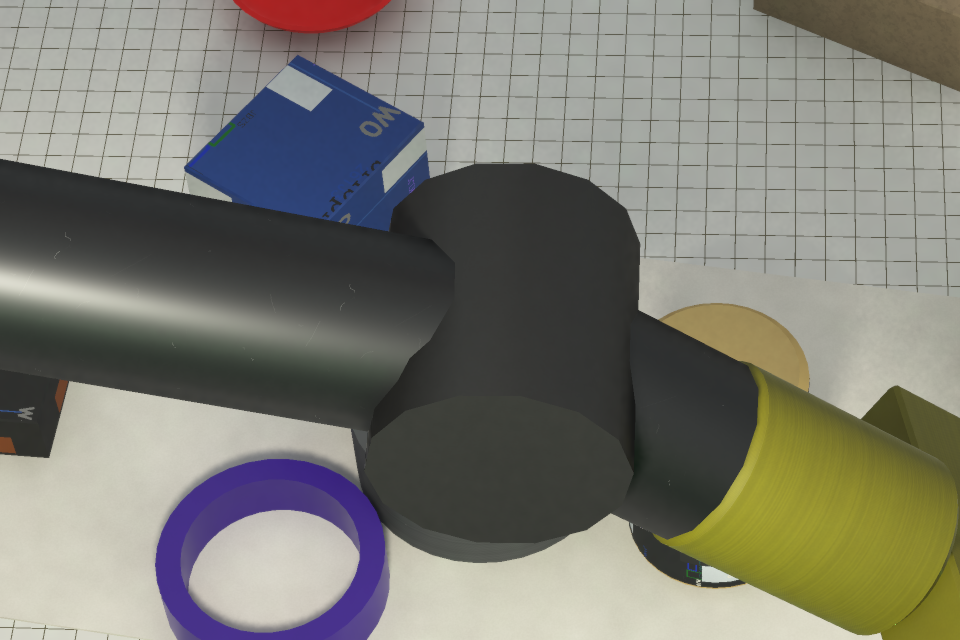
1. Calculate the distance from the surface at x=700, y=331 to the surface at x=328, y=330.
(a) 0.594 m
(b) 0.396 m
(b) 0.396 m
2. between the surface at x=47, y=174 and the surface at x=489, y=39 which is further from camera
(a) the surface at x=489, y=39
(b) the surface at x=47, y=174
(a) the surface at x=489, y=39
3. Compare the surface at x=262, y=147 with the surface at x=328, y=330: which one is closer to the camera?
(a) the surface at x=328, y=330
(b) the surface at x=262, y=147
(a) the surface at x=328, y=330
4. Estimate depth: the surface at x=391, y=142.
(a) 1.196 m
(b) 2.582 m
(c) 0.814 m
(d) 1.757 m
(a) 1.196 m
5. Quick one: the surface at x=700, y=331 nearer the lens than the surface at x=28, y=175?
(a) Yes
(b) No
(b) No
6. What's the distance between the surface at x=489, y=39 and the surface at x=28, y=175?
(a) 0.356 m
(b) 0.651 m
(b) 0.651 m
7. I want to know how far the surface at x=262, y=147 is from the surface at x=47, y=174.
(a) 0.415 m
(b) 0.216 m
(a) 0.415 m
